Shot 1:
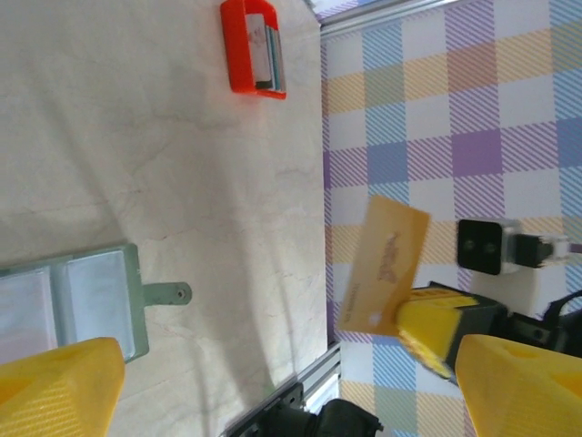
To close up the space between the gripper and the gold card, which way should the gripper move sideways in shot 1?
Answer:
right
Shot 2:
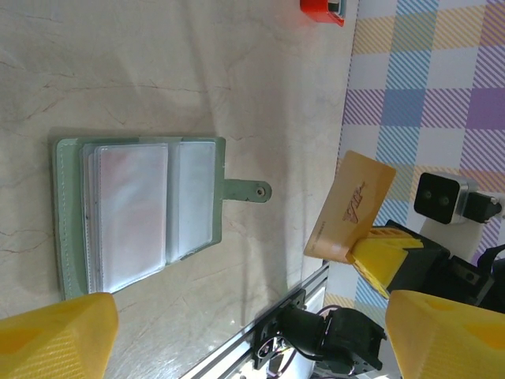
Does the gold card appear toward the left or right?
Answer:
right
